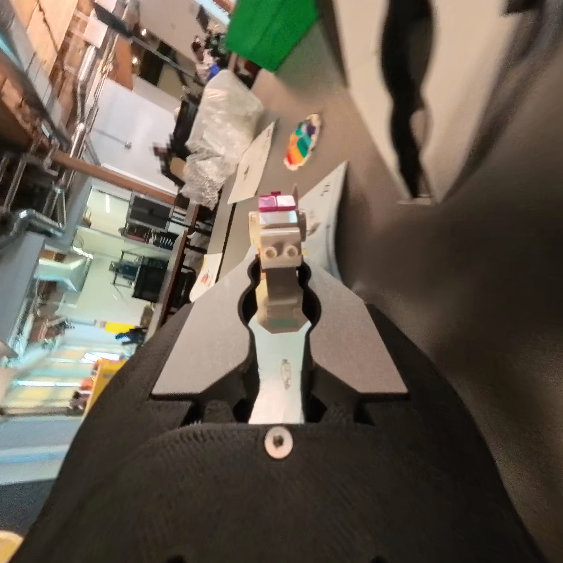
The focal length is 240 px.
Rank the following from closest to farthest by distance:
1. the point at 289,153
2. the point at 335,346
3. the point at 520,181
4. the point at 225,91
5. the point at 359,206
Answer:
the point at 335,346, the point at 520,181, the point at 359,206, the point at 289,153, the point at 225,91

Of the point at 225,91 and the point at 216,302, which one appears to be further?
the point at 225,91

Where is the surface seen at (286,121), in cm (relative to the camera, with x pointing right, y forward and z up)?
(0.7, 35.9, 24.3)

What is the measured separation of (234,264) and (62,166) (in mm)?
5771

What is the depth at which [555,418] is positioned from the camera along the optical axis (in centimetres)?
7.7

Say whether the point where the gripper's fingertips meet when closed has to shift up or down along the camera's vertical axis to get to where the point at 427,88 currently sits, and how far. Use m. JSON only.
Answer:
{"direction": "up", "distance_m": 0.058}

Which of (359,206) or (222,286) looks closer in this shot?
(222,286)

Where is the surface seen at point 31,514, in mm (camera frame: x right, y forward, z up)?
(-1372, 1296, -1280)

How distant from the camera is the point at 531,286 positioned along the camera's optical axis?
89mm

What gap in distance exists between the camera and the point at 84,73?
14.130 ft

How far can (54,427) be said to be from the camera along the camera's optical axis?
383.7 centimetres

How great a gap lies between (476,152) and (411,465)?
0.141 meters

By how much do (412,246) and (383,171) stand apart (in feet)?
0.217

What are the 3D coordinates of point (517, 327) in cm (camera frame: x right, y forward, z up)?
(9.0, 9.0, -1.8)

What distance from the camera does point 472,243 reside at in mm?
109

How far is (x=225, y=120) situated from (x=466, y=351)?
0.495 meters

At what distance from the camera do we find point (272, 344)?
0.673 feet

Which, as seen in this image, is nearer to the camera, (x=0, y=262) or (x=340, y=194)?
(x=340, y=194)

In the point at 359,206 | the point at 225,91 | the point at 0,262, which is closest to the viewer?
the point at 359,206

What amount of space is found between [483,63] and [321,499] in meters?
0.128

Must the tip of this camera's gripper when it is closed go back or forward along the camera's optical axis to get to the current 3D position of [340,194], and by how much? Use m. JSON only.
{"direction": "forward", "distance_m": 0.037}

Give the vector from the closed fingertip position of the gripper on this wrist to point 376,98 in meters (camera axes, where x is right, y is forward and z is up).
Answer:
(0.043, -0.044, 0.069)

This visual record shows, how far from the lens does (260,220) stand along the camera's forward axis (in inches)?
3.91

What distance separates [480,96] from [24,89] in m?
4.996

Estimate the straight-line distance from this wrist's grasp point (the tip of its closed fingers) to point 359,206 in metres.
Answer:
0.077

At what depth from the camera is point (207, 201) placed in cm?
60.1

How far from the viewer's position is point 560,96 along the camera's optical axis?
0.095m
